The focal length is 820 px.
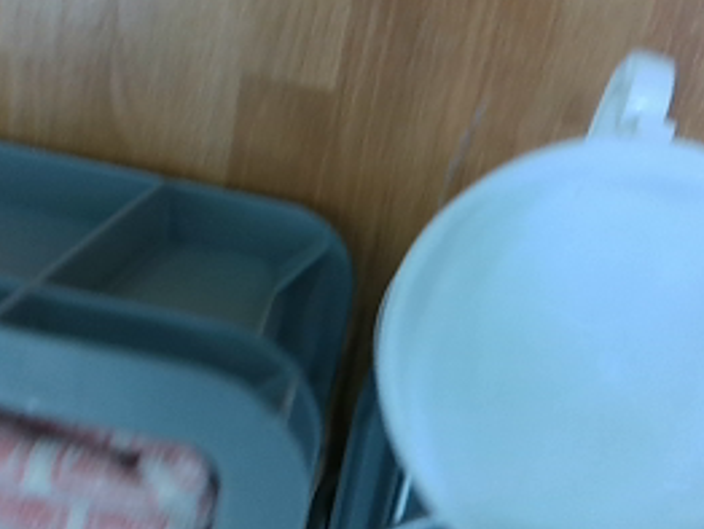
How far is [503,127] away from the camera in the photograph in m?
0.237

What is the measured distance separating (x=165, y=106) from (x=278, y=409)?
130 millimetres

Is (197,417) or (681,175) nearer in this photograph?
(681,175)

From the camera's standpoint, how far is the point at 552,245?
0.117 m

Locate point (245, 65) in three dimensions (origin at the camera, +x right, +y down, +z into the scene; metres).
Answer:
(-0.030, -0.057, 0.236)

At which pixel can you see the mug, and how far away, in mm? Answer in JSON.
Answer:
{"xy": [597, 358], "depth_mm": 117}

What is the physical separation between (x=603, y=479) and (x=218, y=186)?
0.532 ft

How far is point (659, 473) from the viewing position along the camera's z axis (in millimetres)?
115

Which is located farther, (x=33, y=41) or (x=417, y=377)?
(x=33, y=41)

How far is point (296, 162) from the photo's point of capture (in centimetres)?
24.5

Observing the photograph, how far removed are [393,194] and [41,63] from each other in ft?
0.355

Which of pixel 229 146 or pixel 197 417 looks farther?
pixel 229 146

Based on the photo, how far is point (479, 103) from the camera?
0.770ft

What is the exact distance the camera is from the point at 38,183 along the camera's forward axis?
23.9 cm

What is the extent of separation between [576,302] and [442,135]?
0.128 m

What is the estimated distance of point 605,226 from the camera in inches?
4.59

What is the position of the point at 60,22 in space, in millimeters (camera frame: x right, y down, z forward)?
(-82, -68, 236)

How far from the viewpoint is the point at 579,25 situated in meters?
0.225
